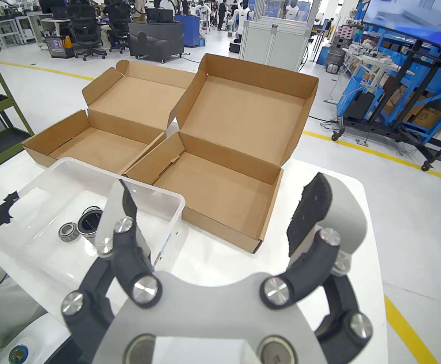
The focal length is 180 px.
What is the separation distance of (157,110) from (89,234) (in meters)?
0.400

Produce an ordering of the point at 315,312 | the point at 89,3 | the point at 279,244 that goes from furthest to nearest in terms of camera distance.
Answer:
the point at 89,3 > the point at 279,244 > the point at 315,312

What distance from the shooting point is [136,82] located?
60.4 centimetres

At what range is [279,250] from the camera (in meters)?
0.379

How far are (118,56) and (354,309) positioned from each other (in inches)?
165.24

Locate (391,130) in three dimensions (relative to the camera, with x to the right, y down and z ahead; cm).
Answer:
(182.9, -54.5, 172.7)

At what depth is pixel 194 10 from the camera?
4.144 m

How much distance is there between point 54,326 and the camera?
40.7 cm

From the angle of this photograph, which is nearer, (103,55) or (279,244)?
(279,244)

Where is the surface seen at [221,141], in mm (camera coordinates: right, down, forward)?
(-1, -108, 467)

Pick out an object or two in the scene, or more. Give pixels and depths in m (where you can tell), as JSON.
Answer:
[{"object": "dark ring", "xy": [89, 219]}, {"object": "bearing", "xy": [67, 231], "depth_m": 0.351}, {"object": "tray", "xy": [167, 199], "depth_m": 0.344}]

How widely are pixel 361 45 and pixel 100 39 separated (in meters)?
3.967

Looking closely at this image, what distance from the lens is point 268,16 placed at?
2.109 meters

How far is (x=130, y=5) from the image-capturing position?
2.593m

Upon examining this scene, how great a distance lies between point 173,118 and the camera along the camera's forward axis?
0.488 m

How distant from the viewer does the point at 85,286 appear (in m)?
0.072

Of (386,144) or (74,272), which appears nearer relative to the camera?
(74,272)

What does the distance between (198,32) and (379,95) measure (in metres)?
3.692
